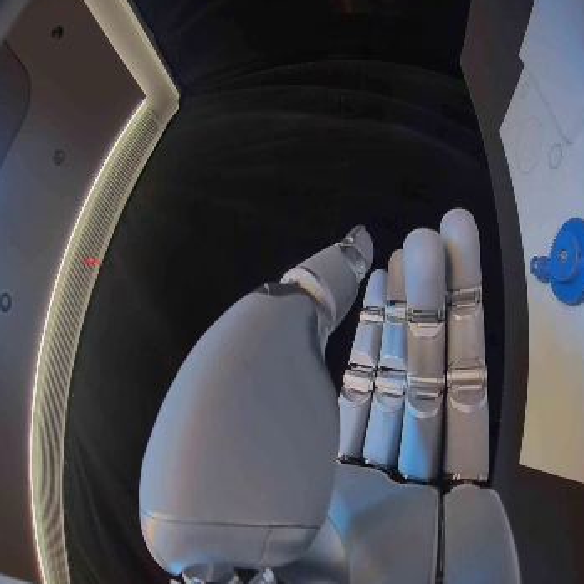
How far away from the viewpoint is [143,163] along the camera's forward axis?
128.9 cm

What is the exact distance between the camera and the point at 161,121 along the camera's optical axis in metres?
1.381

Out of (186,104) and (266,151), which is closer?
(266,151)

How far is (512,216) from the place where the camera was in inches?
8.24

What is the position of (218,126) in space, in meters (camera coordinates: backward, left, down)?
(-1.074, 0.398, -0.704)

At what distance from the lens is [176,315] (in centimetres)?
73.4

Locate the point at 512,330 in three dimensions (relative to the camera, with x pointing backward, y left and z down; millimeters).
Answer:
(-201, -283, 30)

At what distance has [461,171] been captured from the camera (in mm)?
559

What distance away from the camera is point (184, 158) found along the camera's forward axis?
108.3 cm

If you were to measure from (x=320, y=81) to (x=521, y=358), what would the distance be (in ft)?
3.812

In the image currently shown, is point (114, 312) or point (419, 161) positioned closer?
point (419, 161)

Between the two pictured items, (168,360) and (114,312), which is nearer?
(168,360)

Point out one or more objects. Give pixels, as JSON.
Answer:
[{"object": "blue gear", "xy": [574, 258]}]

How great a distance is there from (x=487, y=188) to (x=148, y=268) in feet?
4.193

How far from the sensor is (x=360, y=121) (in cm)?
75.1

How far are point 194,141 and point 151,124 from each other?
0.598 m

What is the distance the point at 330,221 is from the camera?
0.643 m

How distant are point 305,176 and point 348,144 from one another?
0.597ft
